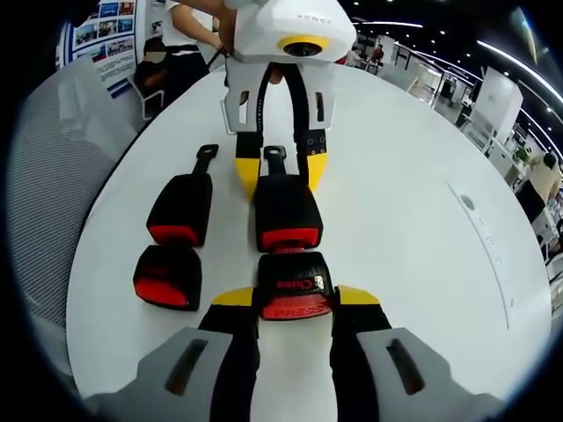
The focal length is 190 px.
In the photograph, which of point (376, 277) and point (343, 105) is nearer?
point (376, 277)

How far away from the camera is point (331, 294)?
115mm

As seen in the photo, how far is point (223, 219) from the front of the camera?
6.73 inches

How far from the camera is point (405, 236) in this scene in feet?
0.58

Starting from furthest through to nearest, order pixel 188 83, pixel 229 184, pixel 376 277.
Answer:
1. pixel 188 83
2. pixel 229 184
3. pixel 376 277

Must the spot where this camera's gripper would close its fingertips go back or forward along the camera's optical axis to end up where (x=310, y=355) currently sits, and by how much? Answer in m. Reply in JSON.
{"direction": "back", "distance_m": 0.023}

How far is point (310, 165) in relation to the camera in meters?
0.17

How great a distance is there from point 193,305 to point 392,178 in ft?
0.93

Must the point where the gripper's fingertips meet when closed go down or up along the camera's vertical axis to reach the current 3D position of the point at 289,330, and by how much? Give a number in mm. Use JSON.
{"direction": "down", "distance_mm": 25}

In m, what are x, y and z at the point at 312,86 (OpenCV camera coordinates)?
(0.022, -0.109, 0.138)

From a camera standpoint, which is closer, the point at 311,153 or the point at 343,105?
the point at 311,153

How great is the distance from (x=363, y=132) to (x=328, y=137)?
9.3 centimetres

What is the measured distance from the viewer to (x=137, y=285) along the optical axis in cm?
9.3

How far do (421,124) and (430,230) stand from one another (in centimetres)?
47.0

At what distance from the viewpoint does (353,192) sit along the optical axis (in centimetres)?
21.1

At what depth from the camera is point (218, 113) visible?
33.2 cm

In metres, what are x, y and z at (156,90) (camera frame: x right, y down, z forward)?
(-1.285, -1.165, 1.184)

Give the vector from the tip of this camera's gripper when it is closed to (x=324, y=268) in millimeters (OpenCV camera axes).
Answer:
(21, -20, 1)

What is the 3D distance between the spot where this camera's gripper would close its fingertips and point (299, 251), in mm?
33

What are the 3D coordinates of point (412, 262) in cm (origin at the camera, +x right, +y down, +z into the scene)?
(12.7, 5.4, 15.6)

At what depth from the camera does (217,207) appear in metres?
0.18

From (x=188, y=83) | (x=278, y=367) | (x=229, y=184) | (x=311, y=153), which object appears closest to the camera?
(x=278, y=367)

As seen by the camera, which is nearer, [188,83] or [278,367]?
[278,367]

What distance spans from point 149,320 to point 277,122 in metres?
0.34

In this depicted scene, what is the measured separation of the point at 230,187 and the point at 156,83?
1.89m

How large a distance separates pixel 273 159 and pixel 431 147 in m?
0.42

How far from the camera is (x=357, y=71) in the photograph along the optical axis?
3.128 feet
